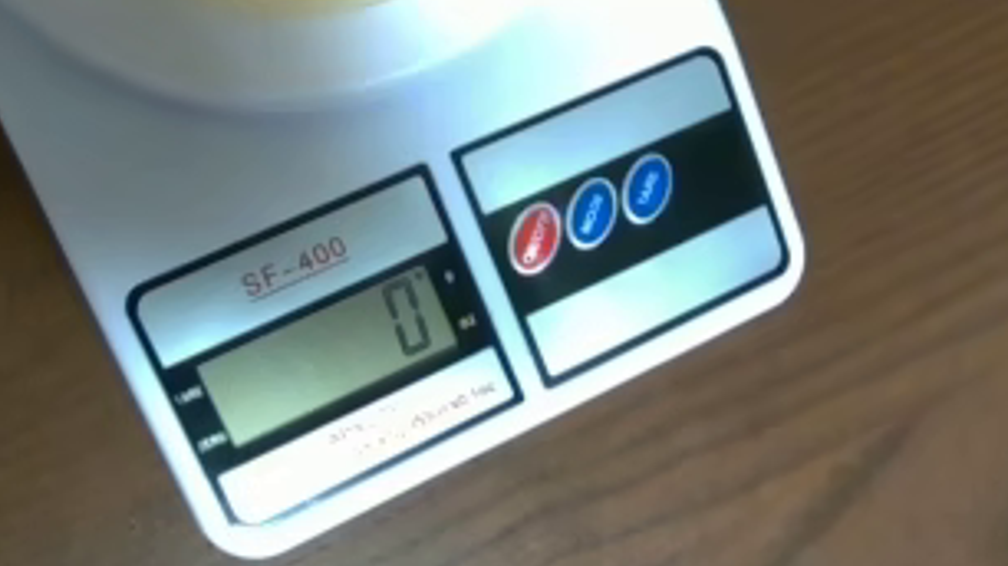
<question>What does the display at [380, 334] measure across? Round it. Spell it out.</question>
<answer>two centimetres</answer>
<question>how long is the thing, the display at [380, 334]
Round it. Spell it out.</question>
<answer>five centimetres</answer>
